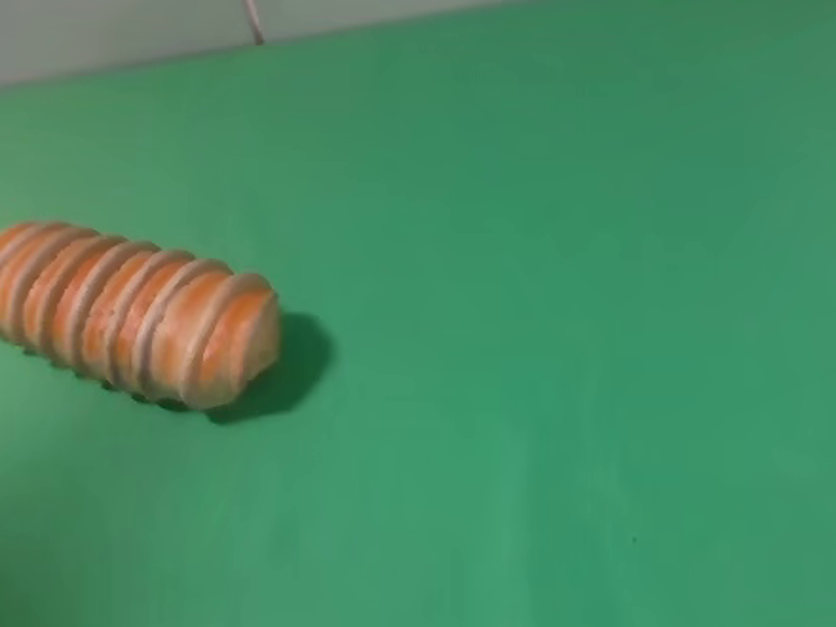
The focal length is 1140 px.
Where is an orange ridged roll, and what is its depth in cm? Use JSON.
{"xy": [162, 323], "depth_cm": 44.4}
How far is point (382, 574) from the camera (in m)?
0.406
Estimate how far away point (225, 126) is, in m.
0.589
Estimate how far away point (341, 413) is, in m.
0.457
